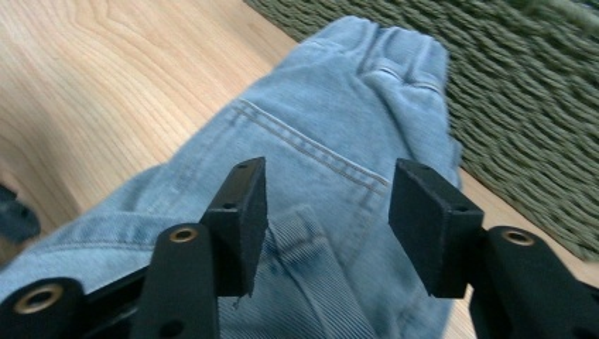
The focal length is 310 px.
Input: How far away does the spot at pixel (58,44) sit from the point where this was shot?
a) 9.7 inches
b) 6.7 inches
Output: a)
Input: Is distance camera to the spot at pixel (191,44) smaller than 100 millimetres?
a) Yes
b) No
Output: b)
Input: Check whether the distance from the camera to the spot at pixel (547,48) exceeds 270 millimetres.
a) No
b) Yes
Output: a)
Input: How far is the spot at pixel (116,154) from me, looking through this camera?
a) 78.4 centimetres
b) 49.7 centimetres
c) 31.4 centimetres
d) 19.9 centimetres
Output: d)
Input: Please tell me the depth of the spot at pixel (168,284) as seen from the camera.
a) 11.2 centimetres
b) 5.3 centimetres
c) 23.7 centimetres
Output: b)
